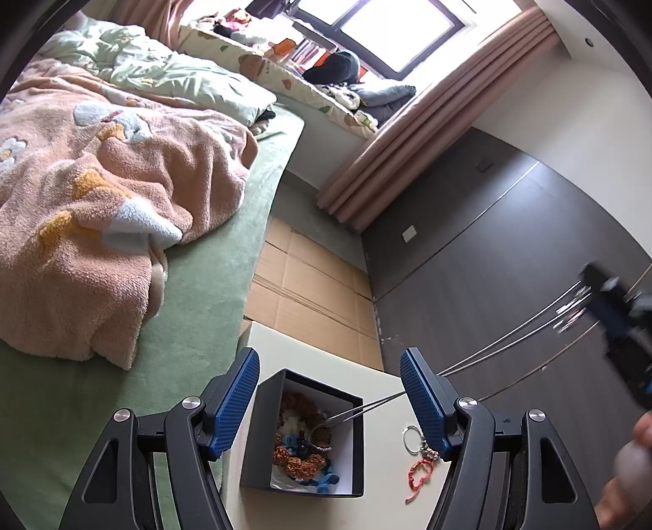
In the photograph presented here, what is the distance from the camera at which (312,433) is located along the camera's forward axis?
232 millimetres

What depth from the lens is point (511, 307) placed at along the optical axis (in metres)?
0.732

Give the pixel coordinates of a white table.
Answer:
(381, 508)

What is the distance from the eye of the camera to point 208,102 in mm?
513

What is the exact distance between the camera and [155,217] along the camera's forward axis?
215mm

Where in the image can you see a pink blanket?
(87, 227)

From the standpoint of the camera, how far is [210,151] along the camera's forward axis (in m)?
0.339

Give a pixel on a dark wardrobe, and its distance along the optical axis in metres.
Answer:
(494,244), 0.920 metres

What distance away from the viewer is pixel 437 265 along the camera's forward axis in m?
1.157

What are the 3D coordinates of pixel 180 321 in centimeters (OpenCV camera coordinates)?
(-15.6, 5.9, 24.0)

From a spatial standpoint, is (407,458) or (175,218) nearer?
(175,218)

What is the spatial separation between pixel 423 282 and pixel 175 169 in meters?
1.135

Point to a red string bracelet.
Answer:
[420, 474]

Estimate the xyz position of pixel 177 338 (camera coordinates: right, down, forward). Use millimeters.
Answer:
(-154, 73, 226)

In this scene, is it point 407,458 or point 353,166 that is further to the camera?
point 353,166

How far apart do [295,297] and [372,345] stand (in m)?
0.440

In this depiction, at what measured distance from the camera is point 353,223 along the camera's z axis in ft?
5.907

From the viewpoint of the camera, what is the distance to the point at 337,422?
0.845ft

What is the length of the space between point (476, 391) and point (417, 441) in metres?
0.518

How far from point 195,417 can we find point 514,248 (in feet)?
3.603

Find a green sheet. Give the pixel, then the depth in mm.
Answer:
(192, 327), 246 mm

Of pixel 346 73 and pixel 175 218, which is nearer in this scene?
pixel 175 218

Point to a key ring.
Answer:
(412, 438)
